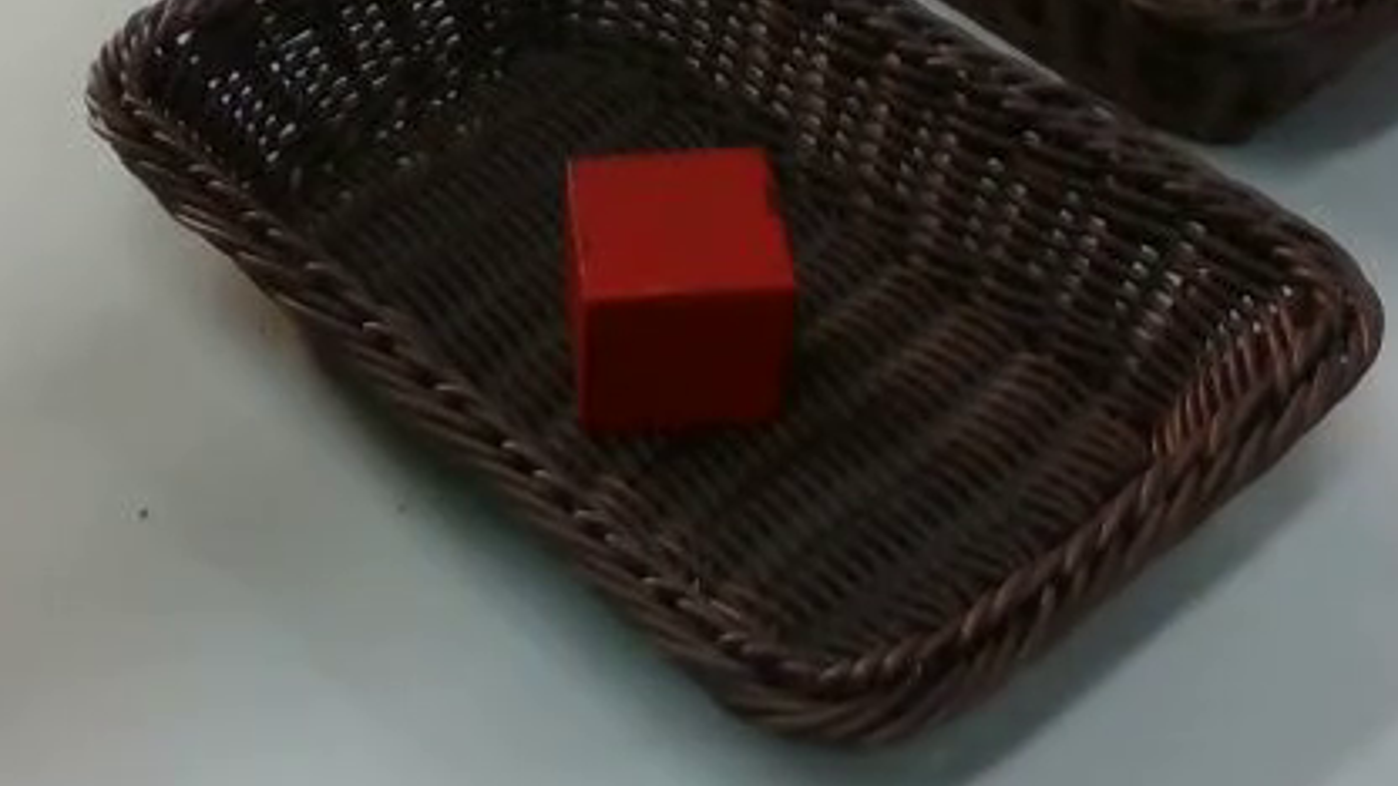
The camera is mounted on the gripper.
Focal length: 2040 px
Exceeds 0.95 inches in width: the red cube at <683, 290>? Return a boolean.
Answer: true
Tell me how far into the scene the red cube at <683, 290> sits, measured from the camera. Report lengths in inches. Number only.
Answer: 19
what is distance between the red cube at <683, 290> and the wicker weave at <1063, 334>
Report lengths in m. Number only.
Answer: 0.11
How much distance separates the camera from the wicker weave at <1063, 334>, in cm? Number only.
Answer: 52
